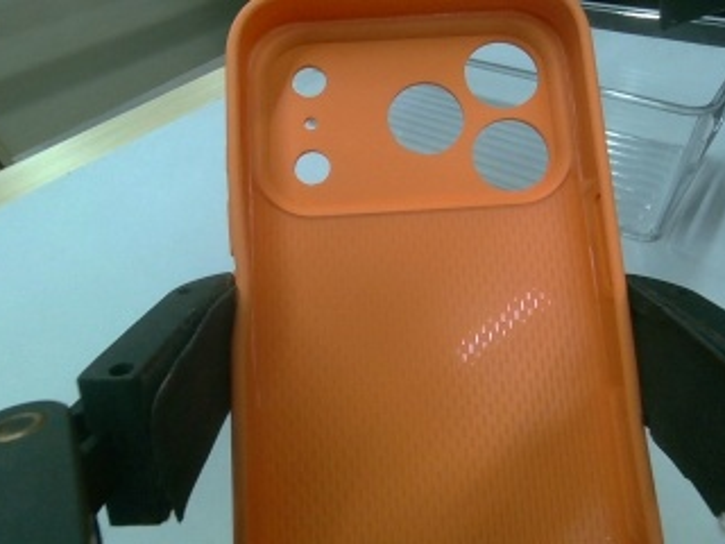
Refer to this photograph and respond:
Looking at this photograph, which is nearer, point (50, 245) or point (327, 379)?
point (327, 379)

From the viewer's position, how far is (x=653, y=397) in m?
0.08

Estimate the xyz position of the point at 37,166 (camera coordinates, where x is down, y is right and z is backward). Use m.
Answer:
(-0.086, -0.264, -0.403)

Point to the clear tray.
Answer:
[667, 125]

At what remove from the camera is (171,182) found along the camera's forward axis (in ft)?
1.07

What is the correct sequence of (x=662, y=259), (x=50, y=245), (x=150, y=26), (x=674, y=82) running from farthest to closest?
(x=150, y=26)
(x=50, y=245)
(x=674, y=82)
(x=662, y=259)

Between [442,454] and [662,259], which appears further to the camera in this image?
[662,259]

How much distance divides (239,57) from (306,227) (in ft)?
0.11

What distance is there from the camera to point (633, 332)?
0.264 ft

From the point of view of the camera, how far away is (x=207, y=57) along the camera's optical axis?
160.3 centimetres

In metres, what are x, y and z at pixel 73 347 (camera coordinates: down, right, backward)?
(0.036, -0.136, -0.234)

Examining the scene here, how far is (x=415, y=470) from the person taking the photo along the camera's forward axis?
0.08 metres

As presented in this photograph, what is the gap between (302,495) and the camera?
8.4 centimetres

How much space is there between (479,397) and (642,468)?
2.8 centimetres

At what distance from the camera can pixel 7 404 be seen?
0.21m

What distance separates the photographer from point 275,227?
9.1 centimetres

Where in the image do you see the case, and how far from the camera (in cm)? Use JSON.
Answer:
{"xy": [431, 282], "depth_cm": 8.9}

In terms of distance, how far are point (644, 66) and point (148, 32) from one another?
1.50m

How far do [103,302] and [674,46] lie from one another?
0.33 metres
